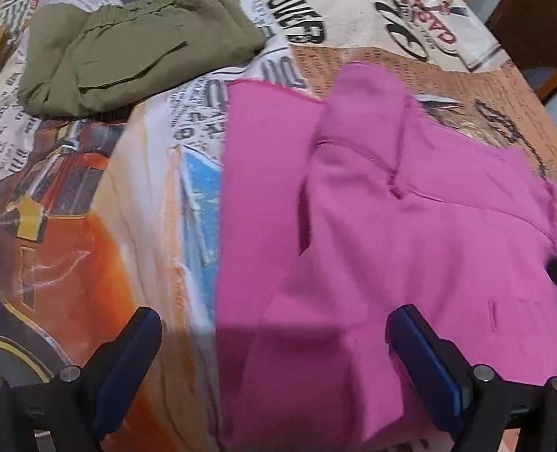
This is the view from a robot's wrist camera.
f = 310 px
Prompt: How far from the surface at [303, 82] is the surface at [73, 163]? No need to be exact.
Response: Looks like 211 mm.

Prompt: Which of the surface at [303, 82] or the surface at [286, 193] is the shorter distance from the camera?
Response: Going with the surface at [286, 193].

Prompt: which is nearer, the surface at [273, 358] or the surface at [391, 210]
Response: The surface at [273, 358], by the look of it.

